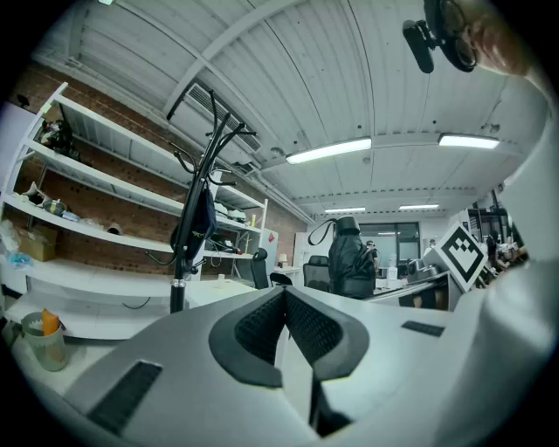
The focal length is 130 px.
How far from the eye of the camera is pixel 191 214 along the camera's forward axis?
39.0 centimetres

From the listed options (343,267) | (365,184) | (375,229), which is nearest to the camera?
(343,267)

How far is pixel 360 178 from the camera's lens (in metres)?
2.614

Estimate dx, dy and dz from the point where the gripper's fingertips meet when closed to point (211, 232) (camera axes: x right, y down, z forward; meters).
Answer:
(-0.267, -0.015, 0.347)

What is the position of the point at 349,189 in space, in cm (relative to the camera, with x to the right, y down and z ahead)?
(176.7, -84.1, 315.0)

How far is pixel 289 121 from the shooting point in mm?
1587

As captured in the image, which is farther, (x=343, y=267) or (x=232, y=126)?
(x=232, y=126)

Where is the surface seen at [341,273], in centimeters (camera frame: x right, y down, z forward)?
(8.2, 7.1, 16.6)

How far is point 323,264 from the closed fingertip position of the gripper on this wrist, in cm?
207.9

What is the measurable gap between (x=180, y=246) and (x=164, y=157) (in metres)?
1.200

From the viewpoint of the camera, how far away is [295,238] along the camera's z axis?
4.614 m

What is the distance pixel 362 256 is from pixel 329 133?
2.122 m

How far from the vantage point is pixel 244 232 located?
92.40 inches

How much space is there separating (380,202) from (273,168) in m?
3.491

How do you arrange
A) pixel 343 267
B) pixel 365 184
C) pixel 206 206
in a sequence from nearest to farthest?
1. pixel 343 267
2. pixel 206 206
3. pixel 365 184

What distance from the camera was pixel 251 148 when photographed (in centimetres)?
180.3

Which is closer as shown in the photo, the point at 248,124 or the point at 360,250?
the point at 360,250

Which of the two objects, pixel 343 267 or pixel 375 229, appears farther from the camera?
pixel 375 229

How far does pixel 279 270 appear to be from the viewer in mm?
2872

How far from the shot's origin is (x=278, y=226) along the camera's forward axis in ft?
12.206

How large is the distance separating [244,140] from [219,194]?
846mm

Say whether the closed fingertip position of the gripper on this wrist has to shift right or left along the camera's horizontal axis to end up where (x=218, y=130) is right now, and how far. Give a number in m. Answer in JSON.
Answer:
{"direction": "left", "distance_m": 0.279}

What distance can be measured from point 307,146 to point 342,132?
61.4 cm

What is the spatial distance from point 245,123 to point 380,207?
4.582 m

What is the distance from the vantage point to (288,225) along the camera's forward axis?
4.224 meters

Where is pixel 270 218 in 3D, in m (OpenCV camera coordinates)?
(-0.290, -0.093, 3.393)

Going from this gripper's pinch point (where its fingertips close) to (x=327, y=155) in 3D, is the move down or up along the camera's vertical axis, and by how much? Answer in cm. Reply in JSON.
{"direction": "up", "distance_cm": 96.9}
